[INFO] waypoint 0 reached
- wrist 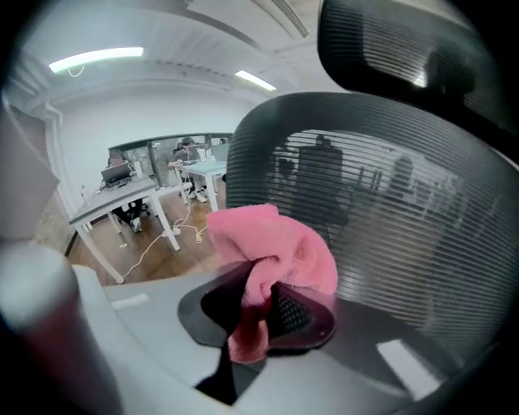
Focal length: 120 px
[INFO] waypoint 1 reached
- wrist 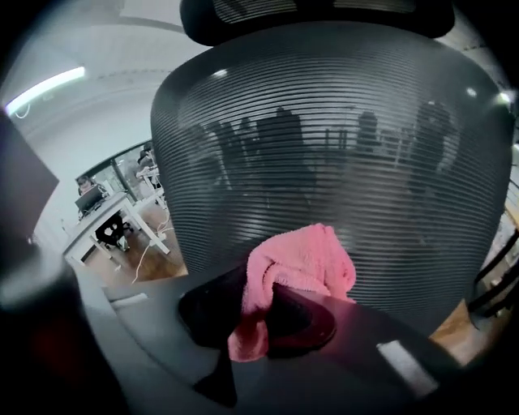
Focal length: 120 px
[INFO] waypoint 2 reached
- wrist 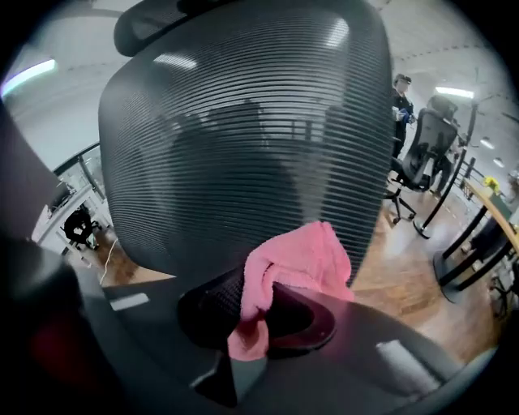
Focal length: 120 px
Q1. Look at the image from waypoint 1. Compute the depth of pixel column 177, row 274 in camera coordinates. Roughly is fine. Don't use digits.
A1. Eighty-nine centimetres

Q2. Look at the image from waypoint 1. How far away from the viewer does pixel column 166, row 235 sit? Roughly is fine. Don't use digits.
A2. One hundred thirty-three centimetres

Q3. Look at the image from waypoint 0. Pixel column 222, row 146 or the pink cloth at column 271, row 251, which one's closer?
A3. The pink cloth at column 271, row 251

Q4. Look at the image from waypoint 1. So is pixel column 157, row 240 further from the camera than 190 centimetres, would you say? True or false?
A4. False

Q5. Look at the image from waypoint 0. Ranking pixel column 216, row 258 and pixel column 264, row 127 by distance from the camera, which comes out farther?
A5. Pixel column 216, row 258

